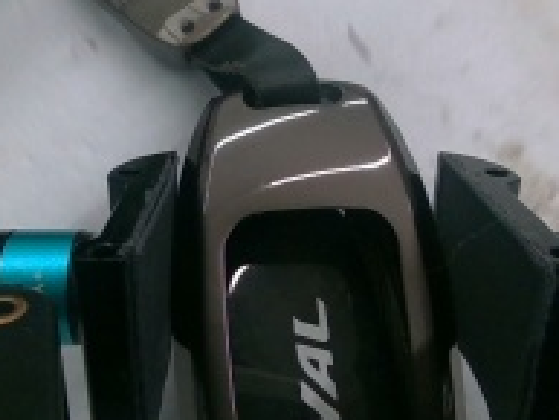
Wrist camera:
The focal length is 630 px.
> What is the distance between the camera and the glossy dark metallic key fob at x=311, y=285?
0.092m
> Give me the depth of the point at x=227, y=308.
0.091m
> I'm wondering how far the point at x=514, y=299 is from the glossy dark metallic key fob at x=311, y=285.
0.028m
